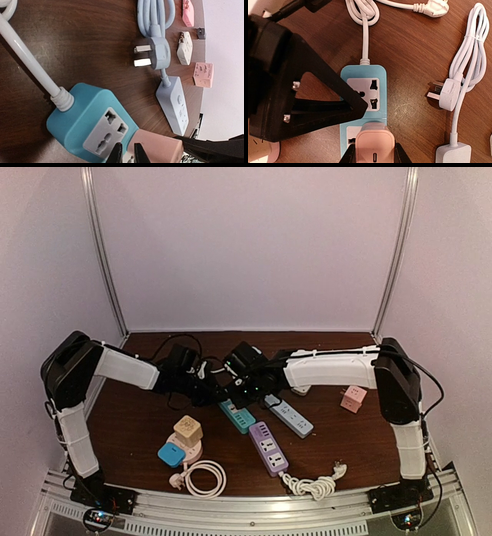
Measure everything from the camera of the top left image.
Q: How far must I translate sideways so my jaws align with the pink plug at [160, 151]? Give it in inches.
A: 1.0 in right
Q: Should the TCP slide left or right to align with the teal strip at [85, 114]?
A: left
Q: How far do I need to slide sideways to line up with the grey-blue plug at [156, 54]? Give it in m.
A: 0.027 m right
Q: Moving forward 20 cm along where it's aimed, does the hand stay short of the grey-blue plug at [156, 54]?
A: no
